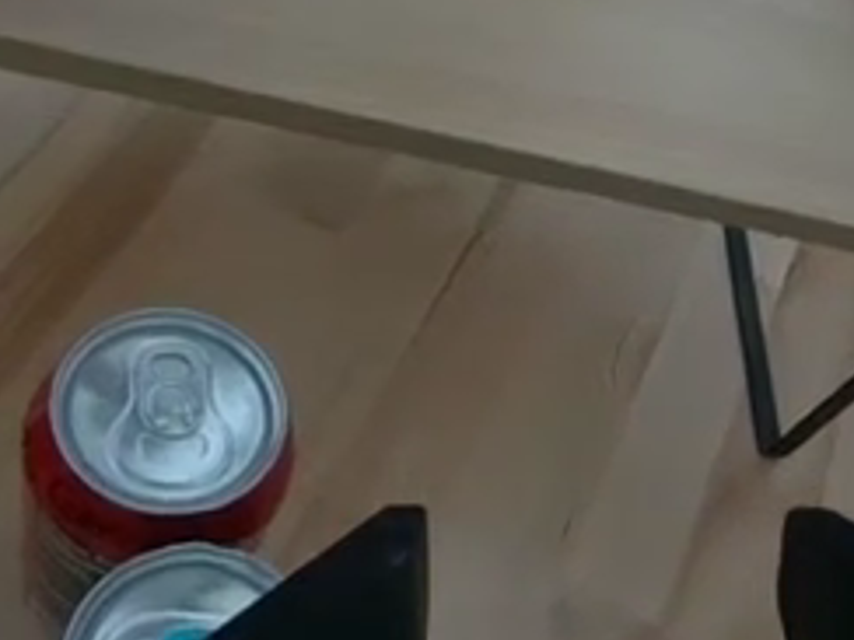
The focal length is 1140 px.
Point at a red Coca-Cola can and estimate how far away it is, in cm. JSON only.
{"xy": [155, 445], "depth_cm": 26.1}
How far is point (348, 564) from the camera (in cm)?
9.0
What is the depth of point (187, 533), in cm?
25.9
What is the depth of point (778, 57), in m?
0.381
